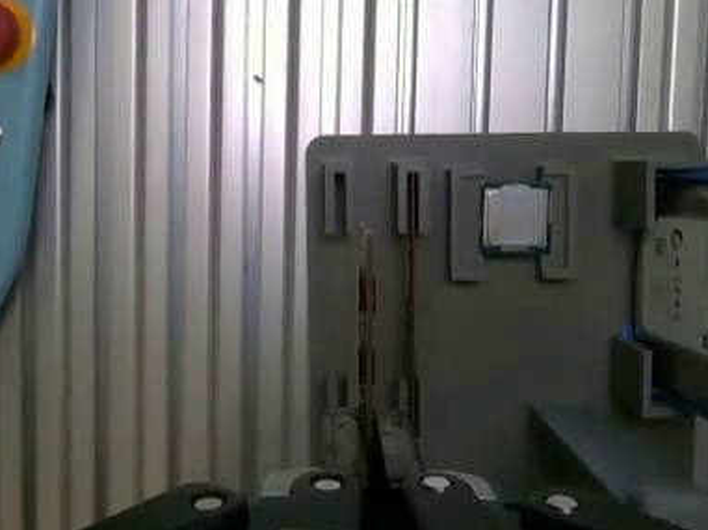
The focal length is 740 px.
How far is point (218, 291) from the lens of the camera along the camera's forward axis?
0.391 meters

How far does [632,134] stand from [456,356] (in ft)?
0.486

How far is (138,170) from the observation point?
0.384m

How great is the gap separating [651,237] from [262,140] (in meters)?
0.203

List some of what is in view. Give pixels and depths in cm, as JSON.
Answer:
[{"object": "small square chip", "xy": [515, 216], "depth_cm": 37.7}]

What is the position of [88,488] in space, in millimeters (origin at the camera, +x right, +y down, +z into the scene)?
(-146, 122, 398)

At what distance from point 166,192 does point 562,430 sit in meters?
0.232

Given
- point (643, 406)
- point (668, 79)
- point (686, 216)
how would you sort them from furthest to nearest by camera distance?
point (668, 79) > point (643, 406) > point (686, 216)

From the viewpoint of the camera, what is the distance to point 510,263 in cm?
39.0

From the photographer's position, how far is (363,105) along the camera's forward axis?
1.258 ft

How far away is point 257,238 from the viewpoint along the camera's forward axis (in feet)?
1.276

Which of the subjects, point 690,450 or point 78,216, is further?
point 690,450

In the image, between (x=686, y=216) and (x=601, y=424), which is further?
(x=601, y=424)

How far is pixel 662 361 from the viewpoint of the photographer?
368 millimetres

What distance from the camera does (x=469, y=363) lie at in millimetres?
396

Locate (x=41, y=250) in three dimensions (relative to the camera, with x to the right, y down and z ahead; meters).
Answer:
(-0.167, -0.008, 0.383)

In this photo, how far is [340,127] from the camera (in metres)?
0.384

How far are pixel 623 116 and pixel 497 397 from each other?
163 mm
